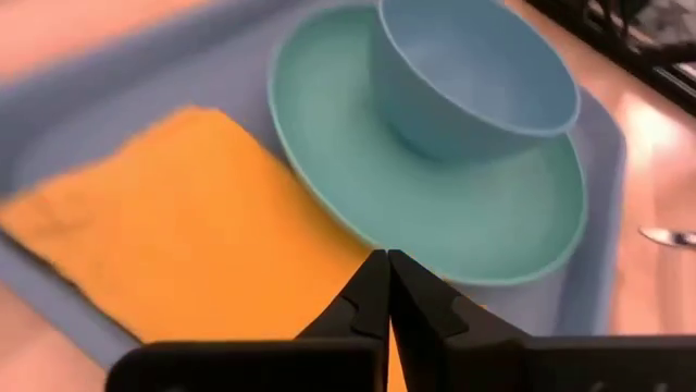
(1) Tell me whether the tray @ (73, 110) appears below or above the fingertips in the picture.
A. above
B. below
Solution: A.
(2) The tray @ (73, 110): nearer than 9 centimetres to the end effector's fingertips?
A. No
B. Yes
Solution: A.
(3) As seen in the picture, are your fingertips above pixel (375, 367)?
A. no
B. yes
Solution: B.
